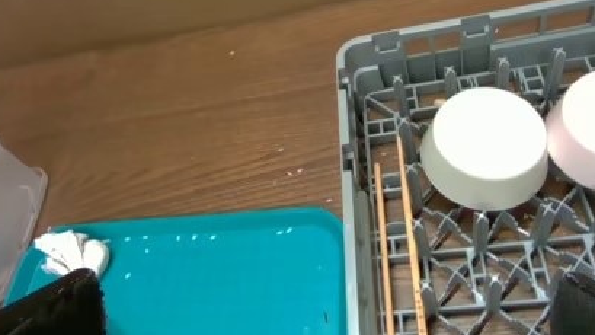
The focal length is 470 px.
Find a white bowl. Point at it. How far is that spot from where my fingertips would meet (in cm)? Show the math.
Where the fingertips would meet: at (325, 296), depth: about 9.5 cm
White bowl: at (483, 146), depth: about 41.3 cm
Ahead = object depth - fingertip depth = 41.3 - 9.5 = 31.8 cm
Right of the fingertips: about 13.8 cm
Down from the fingertips: about -1.5 cm
Distance = sqrt(ahead^2 + right^2 + down^2) = sqrt(31.8^2 + 13.8^2 + (-1.5)^2) = 34.7 cm
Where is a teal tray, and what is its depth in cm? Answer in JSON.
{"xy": [221, 283], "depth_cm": 50.5}
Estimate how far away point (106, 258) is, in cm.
54.2
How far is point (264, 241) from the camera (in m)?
0.52
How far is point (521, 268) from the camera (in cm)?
42.9
